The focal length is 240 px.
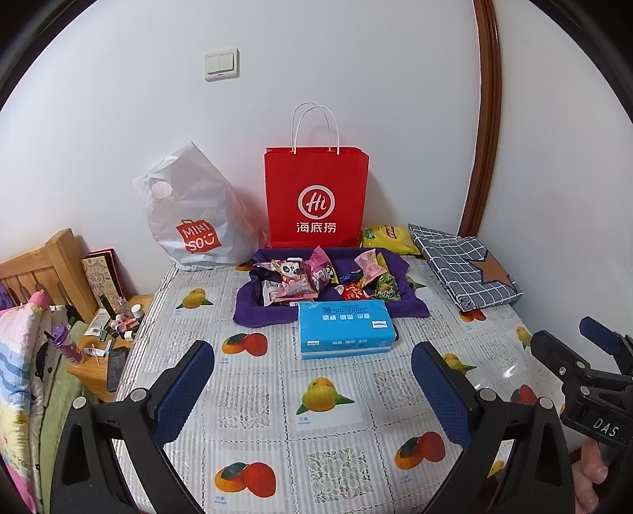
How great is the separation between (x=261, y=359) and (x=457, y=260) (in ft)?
1.946

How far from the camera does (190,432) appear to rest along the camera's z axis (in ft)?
0.885

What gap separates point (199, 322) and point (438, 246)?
0.681 meters

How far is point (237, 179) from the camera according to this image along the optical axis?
1.983ft

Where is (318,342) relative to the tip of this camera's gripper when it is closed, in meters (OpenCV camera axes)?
(0.009, 0.070, 0.235)

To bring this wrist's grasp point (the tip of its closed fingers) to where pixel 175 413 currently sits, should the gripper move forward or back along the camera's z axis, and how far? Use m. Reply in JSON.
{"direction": "back", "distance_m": 0.062}

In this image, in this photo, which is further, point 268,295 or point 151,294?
point 151,294

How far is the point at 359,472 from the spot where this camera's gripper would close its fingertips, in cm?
26.2

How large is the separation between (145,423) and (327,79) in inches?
27.40

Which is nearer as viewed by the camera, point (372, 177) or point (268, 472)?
point (268, 472)

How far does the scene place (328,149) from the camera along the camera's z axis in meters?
0.565

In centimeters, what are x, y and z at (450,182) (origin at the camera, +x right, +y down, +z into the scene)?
(46.5, -31.1, 68.3)

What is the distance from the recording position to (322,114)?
0.531 meters

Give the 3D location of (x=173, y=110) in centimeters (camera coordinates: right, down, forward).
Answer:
(-36.7, -43.4, 45.3)

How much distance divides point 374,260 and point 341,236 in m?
0.124

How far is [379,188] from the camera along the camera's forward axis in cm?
67.5

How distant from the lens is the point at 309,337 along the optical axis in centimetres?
36.6

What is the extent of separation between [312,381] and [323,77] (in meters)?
0.683

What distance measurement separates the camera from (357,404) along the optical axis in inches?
12.87

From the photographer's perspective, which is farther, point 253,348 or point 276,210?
point 276,210

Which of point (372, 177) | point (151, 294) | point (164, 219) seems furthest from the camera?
point (151, 294)

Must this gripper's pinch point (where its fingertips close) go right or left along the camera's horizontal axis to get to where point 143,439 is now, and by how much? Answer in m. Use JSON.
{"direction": "left", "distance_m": 0.048}

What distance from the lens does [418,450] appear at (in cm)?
25.8

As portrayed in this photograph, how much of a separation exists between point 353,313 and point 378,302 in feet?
0.194

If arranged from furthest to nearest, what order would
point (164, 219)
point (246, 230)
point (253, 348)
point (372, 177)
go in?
point (372, 177)
point (246, 230)
point (164, 219)
point (253, 348)

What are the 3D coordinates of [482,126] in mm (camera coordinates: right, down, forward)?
(559, -491, 543)

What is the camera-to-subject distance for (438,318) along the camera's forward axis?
1.543 ft
